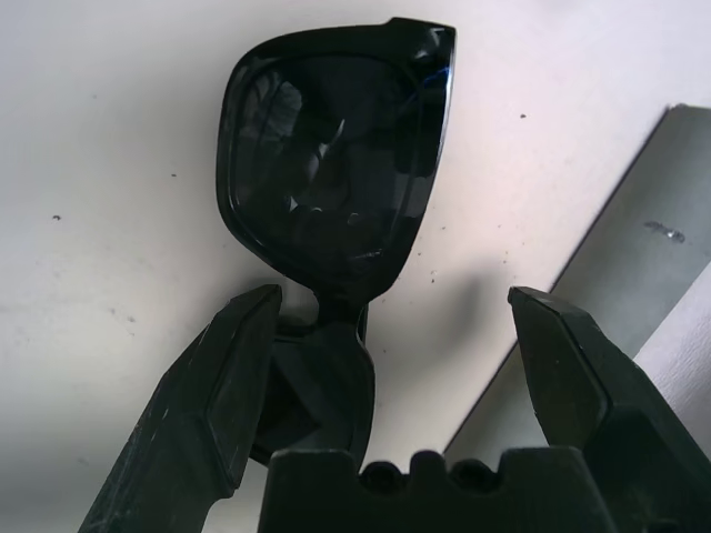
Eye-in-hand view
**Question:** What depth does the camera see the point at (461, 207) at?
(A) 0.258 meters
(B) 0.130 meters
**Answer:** B

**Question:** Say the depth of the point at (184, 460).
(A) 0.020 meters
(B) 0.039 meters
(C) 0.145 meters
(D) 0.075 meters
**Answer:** D

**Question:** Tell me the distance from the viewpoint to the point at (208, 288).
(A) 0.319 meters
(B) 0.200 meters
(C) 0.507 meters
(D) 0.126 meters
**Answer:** D

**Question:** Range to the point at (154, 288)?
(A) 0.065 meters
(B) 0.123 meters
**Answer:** B

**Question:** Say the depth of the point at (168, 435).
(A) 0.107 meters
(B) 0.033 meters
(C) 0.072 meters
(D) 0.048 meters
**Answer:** C

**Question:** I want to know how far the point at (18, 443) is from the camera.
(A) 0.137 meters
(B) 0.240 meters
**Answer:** A

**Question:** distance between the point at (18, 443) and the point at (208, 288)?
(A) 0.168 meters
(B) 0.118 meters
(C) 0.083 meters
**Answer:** C

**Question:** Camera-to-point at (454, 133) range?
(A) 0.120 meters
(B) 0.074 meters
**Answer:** A

